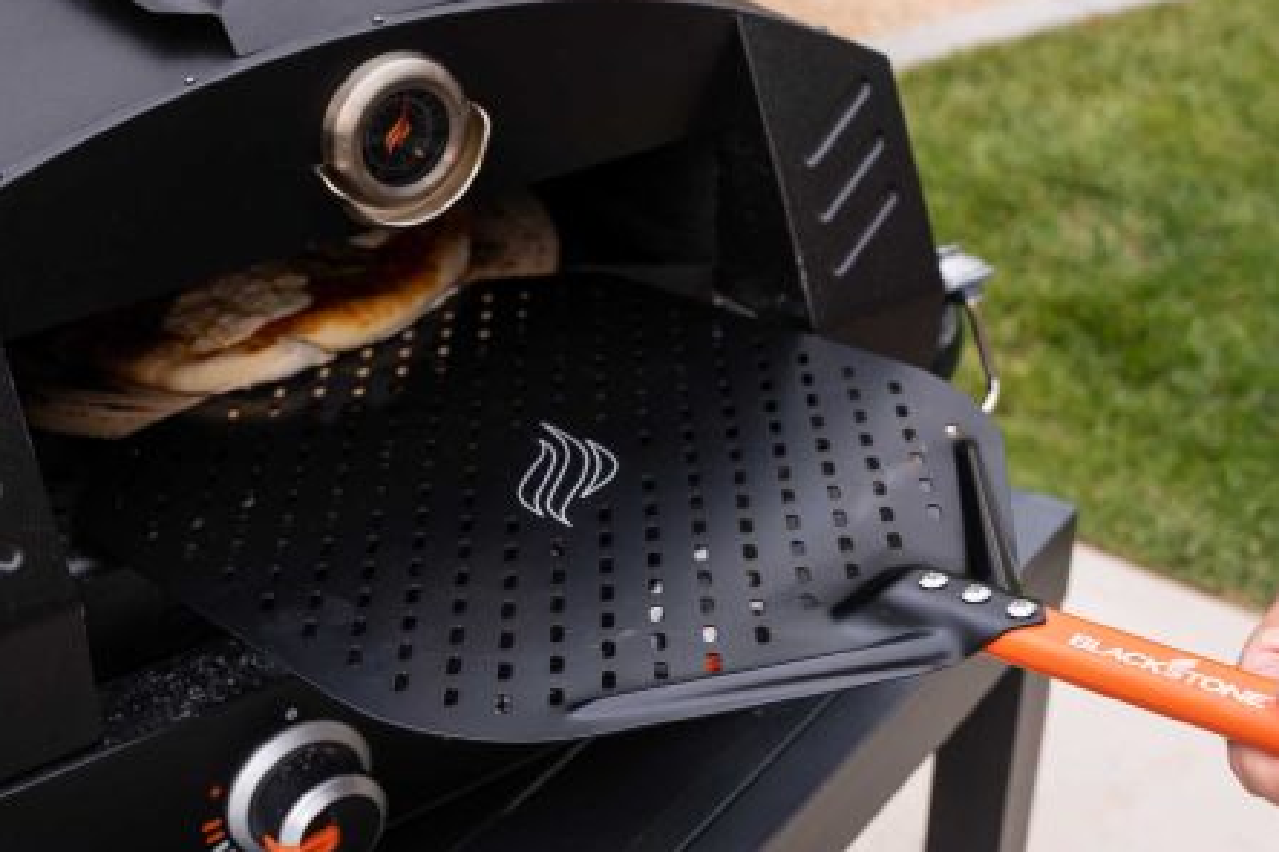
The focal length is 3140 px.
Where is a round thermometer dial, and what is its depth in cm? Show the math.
Position in the image: (401, 139)
Edges: (375, 223), (427, 59)
Span in pixels = sqrt((427 - 375)^2 + (223 - 59)^2) = 172 px
Physical span: about 6.2 cm
Depth = focal length * physical span / span in pixels = 3140 * 6.2 / 172 = 113.2 cm
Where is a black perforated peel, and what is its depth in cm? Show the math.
Position in the image: (557, 510)
Edges: (82, 519), (998, 502)
Span in pixels = sqrt((998 - 82)^2 + (519 - 502)^2) = 916 px
Physical span: about 34.2 cm
Depth = focal length * physical span / span in pixels = 3140 * 34.2 / 916 = 117.2 cm
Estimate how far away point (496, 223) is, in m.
1.366
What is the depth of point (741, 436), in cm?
120.9
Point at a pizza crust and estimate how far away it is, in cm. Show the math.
Position in the image: (272, 320)
Edges: (24, 407), (554, 228)
Span in pixels = sqrt((554 - 24)^2 + (407 - 228)^2) = 559 px
Physical span: about 22.5 cm
Depth = focal length * physical span / span in pixels = 3140 * 22.5 / 559 = 126.4 cm
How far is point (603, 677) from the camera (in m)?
1.097
